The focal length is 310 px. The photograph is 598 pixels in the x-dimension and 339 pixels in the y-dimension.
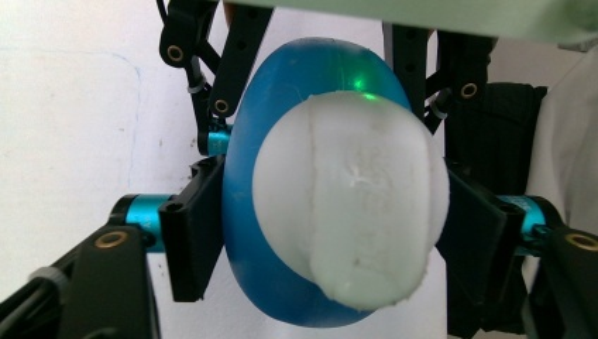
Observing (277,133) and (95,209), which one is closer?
(277,133)

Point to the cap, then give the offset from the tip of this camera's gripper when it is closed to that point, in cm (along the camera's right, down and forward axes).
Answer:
(349, 212), offset (0.0, 0.1, -5.6)

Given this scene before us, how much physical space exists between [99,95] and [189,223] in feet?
0.95

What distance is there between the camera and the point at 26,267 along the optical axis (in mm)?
276

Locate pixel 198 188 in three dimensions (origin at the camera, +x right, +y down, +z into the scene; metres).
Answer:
(-0.027, 0.005, 0.083)

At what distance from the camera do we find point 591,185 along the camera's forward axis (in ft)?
1.06

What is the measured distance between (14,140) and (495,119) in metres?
0.55

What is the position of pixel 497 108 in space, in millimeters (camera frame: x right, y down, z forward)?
(269, -84, 414)

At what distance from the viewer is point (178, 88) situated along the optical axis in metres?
0.30

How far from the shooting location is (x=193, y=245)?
0.08m

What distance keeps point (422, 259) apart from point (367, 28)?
0.30 metres

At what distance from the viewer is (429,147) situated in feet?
0.21

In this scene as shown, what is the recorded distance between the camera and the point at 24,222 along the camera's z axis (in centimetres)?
28.0

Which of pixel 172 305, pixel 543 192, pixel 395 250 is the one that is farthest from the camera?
pixel 543 192

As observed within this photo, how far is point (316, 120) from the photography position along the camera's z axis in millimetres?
62

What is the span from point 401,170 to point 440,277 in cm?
27.6

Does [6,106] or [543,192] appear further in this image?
[543,192]

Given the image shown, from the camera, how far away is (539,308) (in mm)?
67
